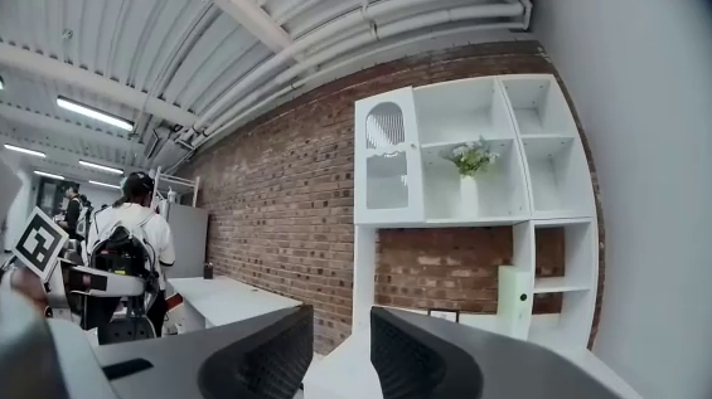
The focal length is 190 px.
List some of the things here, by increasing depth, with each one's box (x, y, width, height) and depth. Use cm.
- green flower bouquet: [442, 137, 57, 40]; 62.9 cm
- white flower vase: [460, 176, 19, 39]; 68.9 cm
- small dark picture frame: [427, 308, 33, 14]; 78.0 cm
- white table: [168, 276, 133, 53]; 118.3 cm

